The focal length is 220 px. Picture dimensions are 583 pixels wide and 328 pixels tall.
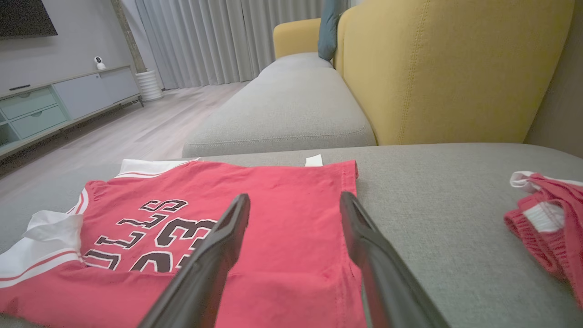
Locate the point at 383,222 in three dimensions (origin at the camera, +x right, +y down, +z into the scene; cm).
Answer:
(9.6, 4.2, 23.3)

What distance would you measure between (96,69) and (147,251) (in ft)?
11.131

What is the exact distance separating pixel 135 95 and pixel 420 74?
3.207m

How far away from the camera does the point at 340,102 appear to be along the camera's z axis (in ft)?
2.440

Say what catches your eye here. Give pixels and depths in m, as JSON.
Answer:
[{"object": "yellow backrest", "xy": [455, 68], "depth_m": 0.413}]

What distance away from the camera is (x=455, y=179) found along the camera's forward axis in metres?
0.288

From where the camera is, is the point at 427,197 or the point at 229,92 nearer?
the point at 427,197

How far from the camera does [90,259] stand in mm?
234

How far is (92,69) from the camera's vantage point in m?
2.439

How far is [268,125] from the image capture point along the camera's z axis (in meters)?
0.624

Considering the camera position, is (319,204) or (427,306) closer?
(427,306)

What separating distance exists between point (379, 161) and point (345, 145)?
24.0 centimetres

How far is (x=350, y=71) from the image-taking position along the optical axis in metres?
1.063

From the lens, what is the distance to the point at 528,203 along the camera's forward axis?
0.562 ft

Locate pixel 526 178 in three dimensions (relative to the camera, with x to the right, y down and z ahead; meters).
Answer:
(0.206, -0.003, 0.189)

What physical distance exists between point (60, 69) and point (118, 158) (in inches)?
63.91

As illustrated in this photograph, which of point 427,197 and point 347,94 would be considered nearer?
point 427,197

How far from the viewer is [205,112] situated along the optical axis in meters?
2.230
